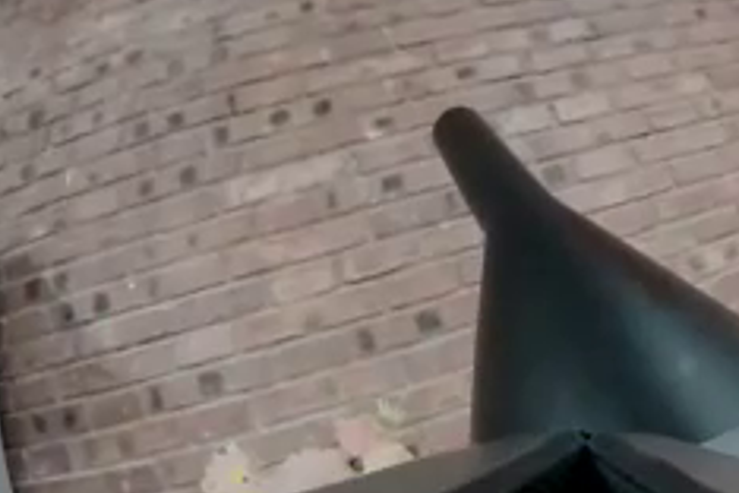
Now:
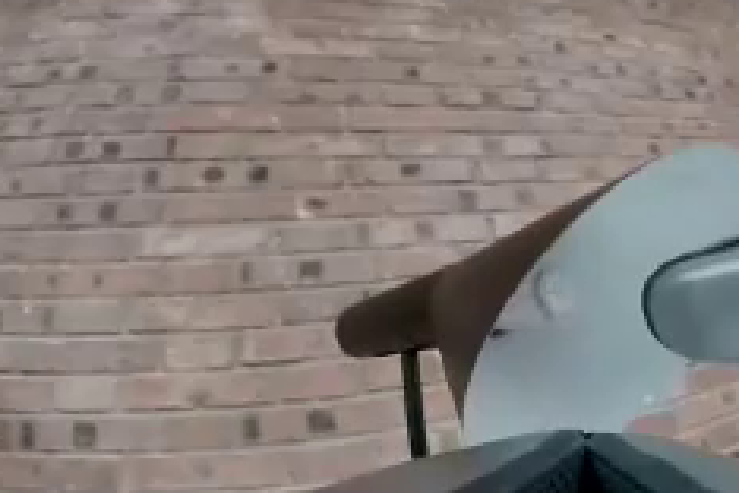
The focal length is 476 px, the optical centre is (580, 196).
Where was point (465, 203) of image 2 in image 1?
[524, 95]
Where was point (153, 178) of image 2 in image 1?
[222, 135]
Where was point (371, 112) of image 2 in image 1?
[415, 26]
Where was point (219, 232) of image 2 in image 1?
[297, 168]
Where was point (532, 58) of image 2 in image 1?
out of view
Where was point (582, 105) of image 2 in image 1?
out of view
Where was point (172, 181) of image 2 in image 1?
[241, 133]
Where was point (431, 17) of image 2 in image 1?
out of view
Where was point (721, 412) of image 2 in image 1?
out of view
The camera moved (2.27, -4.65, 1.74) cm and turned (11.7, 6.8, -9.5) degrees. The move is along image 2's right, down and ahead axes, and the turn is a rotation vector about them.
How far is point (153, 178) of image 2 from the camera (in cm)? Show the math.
Same point in image 1: (222, 135)
Lens distortion: too large to triangulate
Estimated depth ≈ 66.3 cm
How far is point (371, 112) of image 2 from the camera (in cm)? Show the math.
Same point in image 1: (415, 26)
Lens distortion: too large to triangulate
Estimated depth ≈ 89.6 cm
